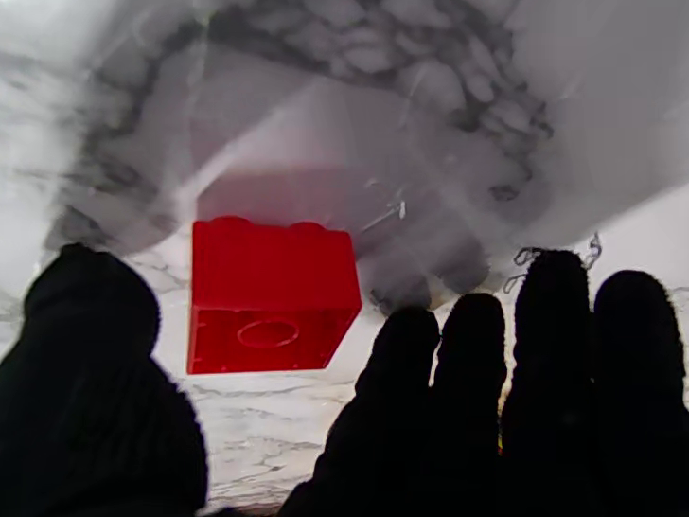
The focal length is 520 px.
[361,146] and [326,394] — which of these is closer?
[361,146]

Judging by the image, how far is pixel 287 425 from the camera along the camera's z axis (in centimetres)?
24.1

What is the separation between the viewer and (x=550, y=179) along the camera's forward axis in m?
0.114

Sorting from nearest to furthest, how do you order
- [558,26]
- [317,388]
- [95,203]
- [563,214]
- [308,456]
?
[558,26]
[95,203]
[563,214]
[317,388]
[308,456]

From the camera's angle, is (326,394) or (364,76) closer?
(364,76)

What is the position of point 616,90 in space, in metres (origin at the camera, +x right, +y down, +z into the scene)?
(0.052, -0.032, 0.093)

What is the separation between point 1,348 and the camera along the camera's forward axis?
0.479 feet

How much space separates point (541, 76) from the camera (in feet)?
0.293

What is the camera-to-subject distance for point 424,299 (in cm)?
15.4

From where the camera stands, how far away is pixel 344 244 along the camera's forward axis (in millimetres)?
114

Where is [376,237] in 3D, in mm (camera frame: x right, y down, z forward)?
(8, -5, 124)

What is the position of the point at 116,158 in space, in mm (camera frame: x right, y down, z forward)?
(-38, -17, 96)

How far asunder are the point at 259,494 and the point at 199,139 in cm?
32.6

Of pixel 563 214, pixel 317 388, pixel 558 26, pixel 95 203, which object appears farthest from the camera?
pixel 317 388

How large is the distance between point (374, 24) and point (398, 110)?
0.057ft

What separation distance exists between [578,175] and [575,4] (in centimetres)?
4.5

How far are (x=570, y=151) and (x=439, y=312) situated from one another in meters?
0.072

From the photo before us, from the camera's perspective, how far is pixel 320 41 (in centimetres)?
8.1

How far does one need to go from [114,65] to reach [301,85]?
0.027 metres

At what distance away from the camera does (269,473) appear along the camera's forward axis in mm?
317

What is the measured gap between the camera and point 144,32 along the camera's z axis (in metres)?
0.078

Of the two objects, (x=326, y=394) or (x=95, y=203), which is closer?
(x=95, y=203)

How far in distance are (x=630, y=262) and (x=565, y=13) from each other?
0.331 feet
